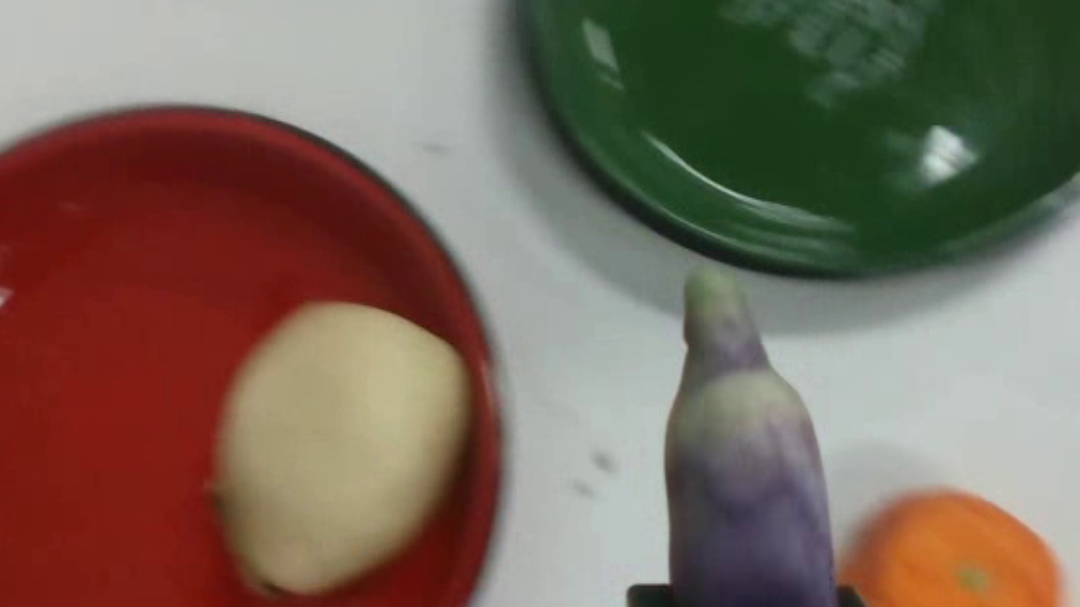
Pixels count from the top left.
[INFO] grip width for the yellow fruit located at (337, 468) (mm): 71
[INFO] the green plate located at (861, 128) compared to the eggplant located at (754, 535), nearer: eggplant
